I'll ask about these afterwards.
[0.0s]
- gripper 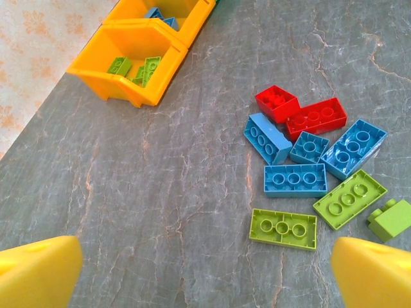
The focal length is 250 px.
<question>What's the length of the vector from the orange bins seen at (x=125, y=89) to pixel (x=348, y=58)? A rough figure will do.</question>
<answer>Approx. 33cm</answer>
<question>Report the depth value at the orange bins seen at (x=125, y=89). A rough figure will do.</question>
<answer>Approx. 40cm</answer>
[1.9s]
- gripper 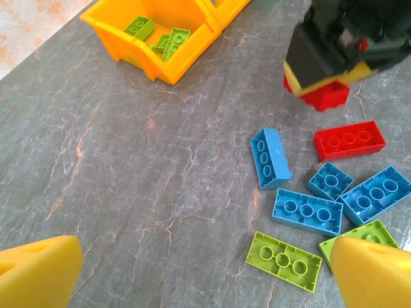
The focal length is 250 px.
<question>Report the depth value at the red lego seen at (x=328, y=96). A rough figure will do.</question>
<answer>Approx. 25cm</answer>
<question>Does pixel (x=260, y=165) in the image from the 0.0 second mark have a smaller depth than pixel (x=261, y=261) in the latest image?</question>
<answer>No</answer>
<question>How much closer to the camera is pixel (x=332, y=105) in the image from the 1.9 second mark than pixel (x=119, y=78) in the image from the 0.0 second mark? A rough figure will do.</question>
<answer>11cm</answer>
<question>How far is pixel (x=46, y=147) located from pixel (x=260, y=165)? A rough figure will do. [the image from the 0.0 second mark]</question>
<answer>Approx. 42cm</answer>
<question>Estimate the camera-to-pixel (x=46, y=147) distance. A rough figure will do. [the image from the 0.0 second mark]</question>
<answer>Approx. 49cm</answer>
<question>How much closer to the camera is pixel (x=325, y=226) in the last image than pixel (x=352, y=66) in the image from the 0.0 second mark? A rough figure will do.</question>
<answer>8cm</answer>
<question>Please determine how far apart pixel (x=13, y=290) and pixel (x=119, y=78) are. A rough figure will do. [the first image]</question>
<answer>Approx. 35cm</answer>
